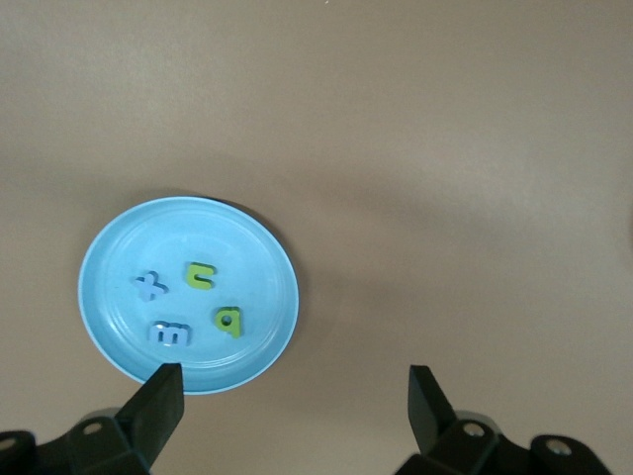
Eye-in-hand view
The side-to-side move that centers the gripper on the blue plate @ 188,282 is 11.4 centimeters left.
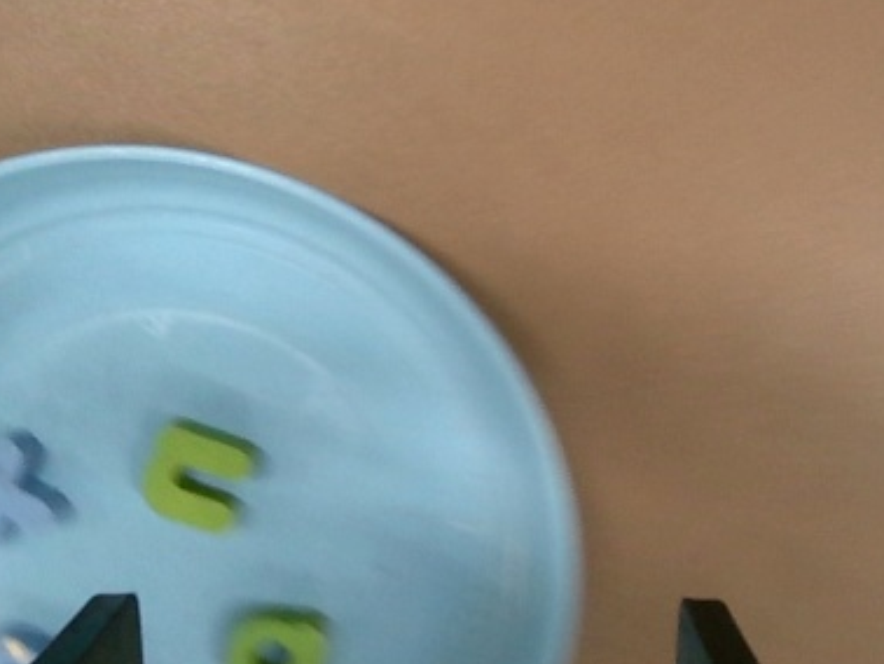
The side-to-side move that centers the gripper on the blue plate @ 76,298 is 8.5 centimeters left.
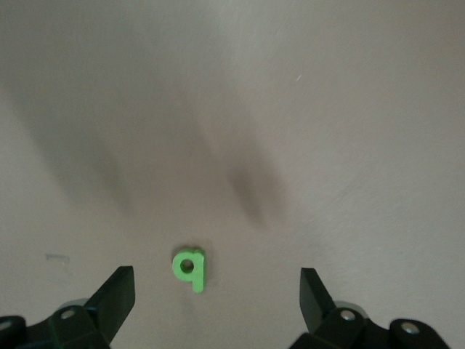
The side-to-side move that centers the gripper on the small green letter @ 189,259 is 2.5 centimeters left.
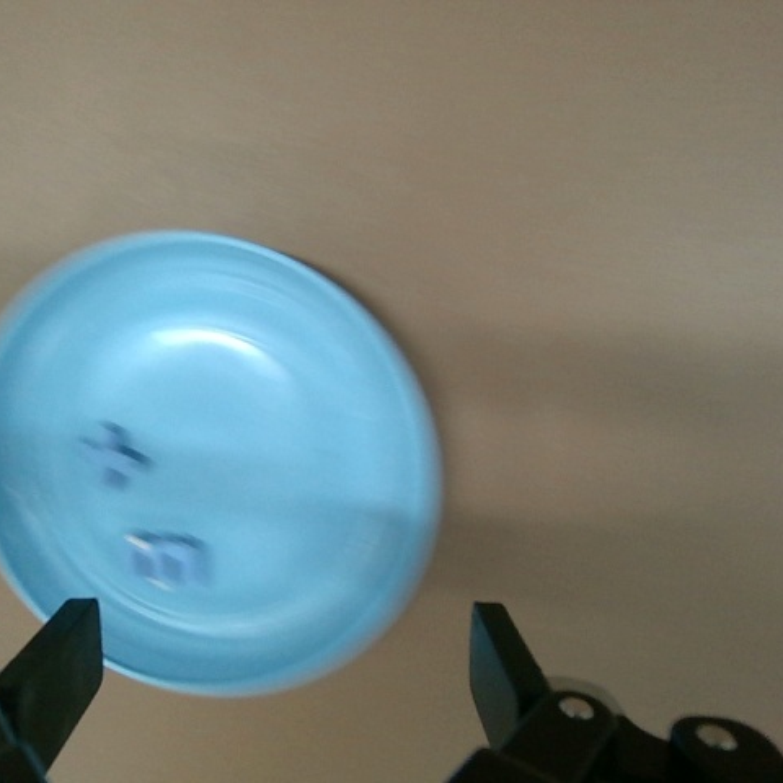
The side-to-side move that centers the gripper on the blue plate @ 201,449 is 4.5 centimeters left.
